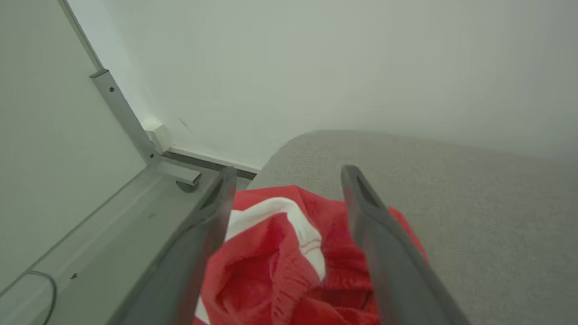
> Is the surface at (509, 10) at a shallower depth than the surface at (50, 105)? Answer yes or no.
yes
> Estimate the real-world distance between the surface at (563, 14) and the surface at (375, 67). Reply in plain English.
The distance from the surface at (563, 14) to the surface at (375, 67) is 9.1 in.
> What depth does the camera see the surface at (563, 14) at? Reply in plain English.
The surface at (563, 14) appears at a camera distance of 11.4 in.
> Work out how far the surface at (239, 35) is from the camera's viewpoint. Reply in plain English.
The distance from the camera to the surface at (239, 35) is 19.5 in.
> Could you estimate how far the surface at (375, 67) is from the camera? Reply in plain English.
The photo places the surface at (375, 67) at a depth of 16.7 in.
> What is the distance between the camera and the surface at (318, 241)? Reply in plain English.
Along the camera's viewing axis, the surface at (318, 241) is 4.9 in out.
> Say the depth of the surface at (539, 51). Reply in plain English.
By my estimate, the surface at (539, 51) is 12.6 in from the camera.
